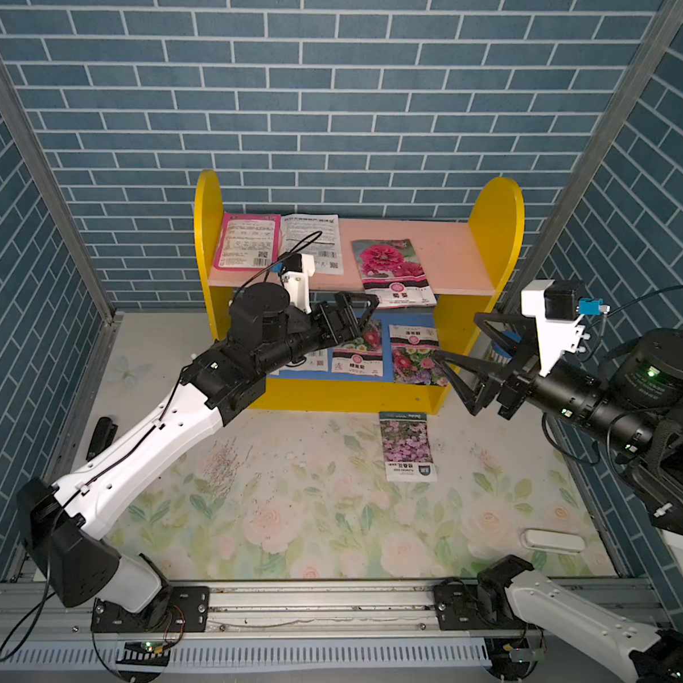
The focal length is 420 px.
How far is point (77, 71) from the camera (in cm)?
79.3
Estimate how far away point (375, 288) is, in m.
0.702
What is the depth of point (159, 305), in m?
1.256
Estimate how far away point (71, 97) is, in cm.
82.8
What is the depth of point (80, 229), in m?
1.054
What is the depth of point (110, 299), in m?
1.241
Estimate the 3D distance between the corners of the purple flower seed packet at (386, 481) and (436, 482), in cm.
10.9
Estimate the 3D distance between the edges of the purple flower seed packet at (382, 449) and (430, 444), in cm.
11.0
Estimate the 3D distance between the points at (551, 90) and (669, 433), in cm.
76.9
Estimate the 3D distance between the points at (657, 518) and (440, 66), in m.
0.798
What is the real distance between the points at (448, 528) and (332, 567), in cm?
25.1
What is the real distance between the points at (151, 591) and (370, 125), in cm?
93.8
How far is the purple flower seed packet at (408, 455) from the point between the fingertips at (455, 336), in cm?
50.6
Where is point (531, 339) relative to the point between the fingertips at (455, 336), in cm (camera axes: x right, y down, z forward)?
8.4, 0.4, -1.5
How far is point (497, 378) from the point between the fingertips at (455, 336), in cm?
10.6
